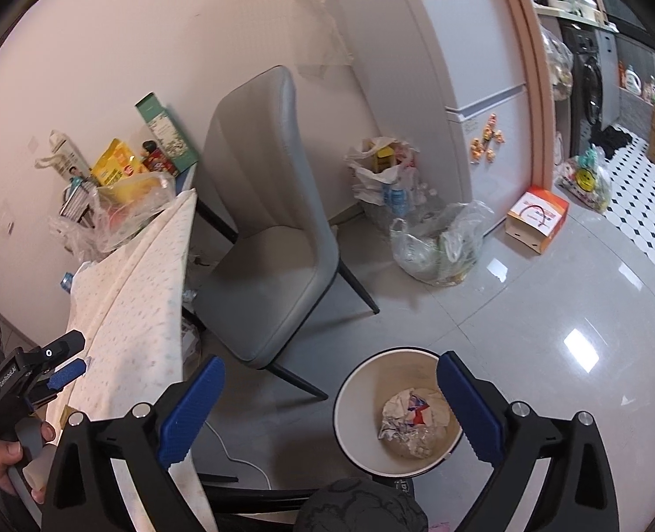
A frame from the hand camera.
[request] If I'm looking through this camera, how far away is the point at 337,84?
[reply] ~948 millimeters
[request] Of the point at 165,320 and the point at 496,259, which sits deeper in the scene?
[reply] the point at 496,259
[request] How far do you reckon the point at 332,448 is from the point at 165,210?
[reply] ~861 millimeters
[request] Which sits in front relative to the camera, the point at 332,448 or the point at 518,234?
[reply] the point at 332,448
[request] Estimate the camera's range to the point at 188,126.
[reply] ~852 millimeters
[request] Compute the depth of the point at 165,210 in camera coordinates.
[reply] ~535 millimeters
